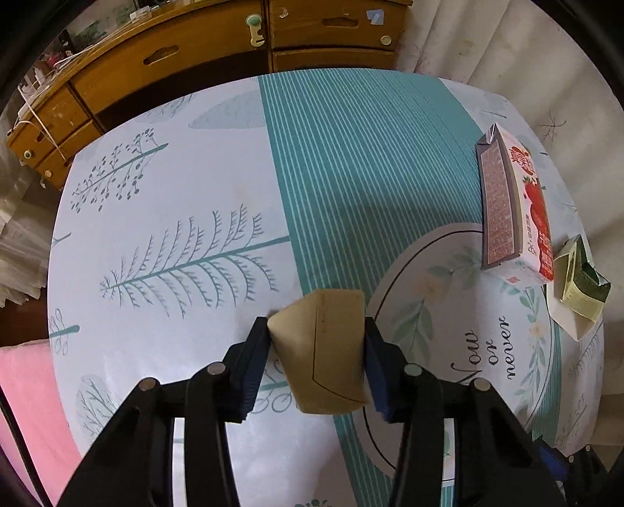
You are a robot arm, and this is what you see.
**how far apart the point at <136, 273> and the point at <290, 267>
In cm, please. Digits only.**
10.4

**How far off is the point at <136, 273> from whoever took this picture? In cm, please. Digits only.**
12.8

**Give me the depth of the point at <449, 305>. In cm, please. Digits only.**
13.1

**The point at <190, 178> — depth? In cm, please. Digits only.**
14.8

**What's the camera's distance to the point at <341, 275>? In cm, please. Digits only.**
13.4

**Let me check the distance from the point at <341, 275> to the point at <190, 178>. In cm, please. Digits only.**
12.3

